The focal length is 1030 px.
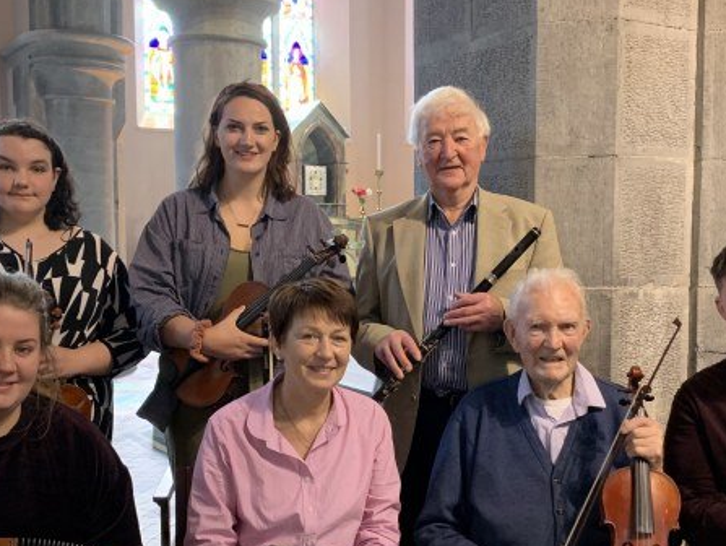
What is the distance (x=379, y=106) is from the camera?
1487 cm

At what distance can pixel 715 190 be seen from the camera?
3.03 meters

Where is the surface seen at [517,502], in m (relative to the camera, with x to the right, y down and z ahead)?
(0.33, 0.50, 2.19)

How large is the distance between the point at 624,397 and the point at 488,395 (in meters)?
0.31

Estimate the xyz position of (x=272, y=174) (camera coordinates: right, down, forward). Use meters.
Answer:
(-0.23, -0.25, 2.67)

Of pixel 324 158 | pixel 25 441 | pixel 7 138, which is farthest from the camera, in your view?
pixel 324 158

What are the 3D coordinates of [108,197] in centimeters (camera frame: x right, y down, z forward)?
(-211, -62, 876)

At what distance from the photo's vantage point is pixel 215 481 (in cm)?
214

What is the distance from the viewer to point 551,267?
8.43ft

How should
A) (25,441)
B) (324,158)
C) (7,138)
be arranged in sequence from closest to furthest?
(25,441)
(7,138)
(324,158)

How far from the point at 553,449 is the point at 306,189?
10.1 m

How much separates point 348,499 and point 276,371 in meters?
0.45

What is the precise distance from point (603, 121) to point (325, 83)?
12333 mm

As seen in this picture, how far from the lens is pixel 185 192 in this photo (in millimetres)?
2667

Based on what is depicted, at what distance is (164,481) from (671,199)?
5.33 ft

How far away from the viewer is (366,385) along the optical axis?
6.84 m

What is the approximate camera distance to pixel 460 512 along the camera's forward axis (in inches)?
89.6

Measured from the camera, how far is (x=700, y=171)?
3032 millimetres

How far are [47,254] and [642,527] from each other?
1578 millimetres

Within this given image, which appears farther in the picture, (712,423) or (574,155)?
(574,155)

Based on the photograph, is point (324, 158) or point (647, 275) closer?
point (647, 275)

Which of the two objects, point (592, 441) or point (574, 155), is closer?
point (592, 441)

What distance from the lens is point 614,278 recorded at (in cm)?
287
